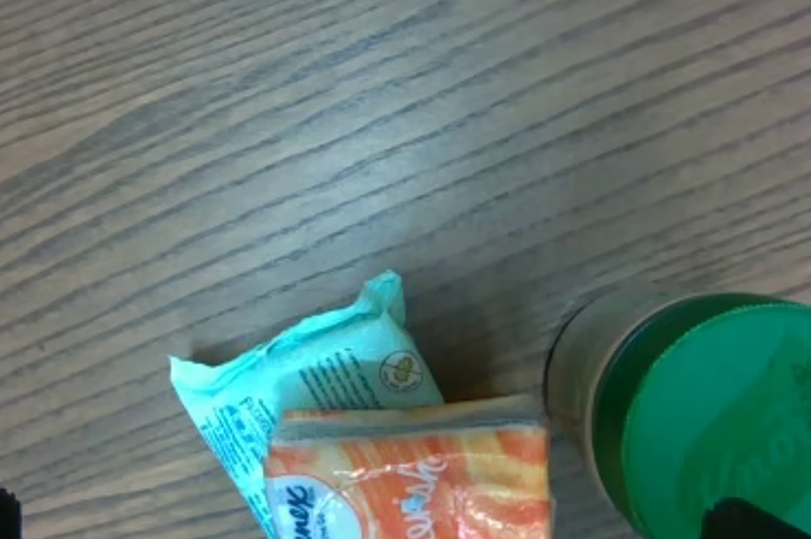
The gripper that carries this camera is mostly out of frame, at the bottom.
Input: How far should the end effector advance along its axis to be level with the green cap?
A. 10 cm B. 18 cm C. 5 cm D. 3 cm
Output: C
Input: With respect to the gripper, is the orange packet located at 404,489 located on the left or on the right?
A. left B. right
Output: B
Input: Operator check: the green cap left or right of TCP?
A. right B. left
Output: A
Input: Could you estimate how far the pale teal packet located at 340,362 is from the fingertips of the gripper?
A. 11 cm B. 21 cm
Output: A
Input: In gripper-forward terms, how far away is the orange packet located at 404,489 from the tips?
A. 4 cm B. 7 cm
Output: B
